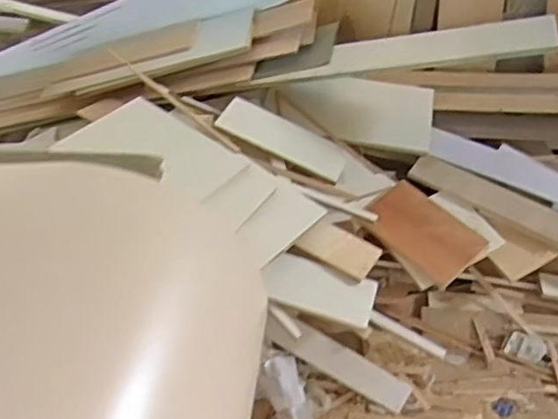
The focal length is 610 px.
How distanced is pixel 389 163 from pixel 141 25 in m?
0.91

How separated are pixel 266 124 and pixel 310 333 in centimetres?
61.9

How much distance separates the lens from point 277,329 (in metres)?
1.44

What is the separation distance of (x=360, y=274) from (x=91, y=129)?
31.00 inches

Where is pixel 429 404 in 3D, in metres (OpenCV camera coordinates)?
(0.363, 0.470, 1.477)

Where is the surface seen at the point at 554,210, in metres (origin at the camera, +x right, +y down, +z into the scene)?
(0.747, 0.004, 1.660)

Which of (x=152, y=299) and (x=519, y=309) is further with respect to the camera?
(x=519, y=309)

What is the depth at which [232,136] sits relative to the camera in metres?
1.72

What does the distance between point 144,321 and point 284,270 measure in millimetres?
537

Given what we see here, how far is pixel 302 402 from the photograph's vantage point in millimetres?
1423

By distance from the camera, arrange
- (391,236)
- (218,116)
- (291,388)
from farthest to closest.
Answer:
(218,116), (391,236), (291,388)

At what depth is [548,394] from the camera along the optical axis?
4.871 ft

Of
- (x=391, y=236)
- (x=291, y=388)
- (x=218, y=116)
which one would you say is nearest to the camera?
(x=291, y=388)

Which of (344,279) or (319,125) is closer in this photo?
(344,279)

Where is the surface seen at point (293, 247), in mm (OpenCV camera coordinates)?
(36, 93, 1505)

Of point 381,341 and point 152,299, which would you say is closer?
point 152,299

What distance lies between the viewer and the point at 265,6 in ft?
6.45

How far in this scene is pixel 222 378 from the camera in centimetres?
100.8

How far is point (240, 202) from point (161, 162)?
550 millimetres

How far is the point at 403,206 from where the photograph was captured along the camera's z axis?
1.63 meters

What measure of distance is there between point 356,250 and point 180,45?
2.963ft

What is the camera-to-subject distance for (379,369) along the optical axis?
148.0cm

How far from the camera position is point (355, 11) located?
2.13 meters
